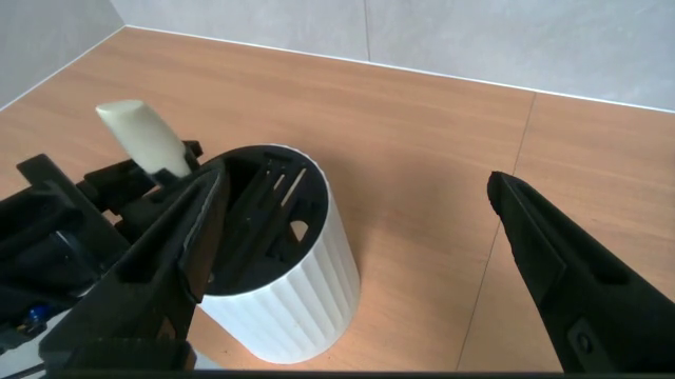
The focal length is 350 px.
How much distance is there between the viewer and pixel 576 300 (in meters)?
0.080

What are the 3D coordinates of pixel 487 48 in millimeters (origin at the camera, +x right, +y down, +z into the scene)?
(263, -239, 591)

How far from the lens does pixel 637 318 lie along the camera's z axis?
0.066 m

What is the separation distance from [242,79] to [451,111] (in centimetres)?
46.8

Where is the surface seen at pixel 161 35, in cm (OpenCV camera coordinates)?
(-49.6, -44.1, 99.5)

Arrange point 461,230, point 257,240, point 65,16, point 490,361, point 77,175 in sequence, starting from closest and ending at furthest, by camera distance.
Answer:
point 257,240 < point 490,361 < point 461,230 < point 77,175 < point 65,16

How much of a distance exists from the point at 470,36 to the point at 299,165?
452 mm

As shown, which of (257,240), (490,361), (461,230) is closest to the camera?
(257,240)

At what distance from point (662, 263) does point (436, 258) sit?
10.47 inches

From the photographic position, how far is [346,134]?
0.633m

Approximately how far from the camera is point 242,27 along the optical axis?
842 mm

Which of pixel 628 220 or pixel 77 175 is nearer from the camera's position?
pixel 628 220

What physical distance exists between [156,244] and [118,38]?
1.188 meters

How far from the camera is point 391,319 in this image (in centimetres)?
42.0

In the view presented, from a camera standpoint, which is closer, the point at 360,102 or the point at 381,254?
the point at 381,254

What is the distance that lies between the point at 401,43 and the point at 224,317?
0.580 meters

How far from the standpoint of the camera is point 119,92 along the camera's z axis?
85.1 centimetres

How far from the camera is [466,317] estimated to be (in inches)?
16.11

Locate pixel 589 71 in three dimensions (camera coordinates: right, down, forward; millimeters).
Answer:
(406, -187, 547)

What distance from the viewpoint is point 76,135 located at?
774mm

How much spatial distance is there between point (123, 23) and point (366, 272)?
1053 millimetres

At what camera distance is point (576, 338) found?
0.262 feet

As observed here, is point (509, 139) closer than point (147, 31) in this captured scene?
Yes
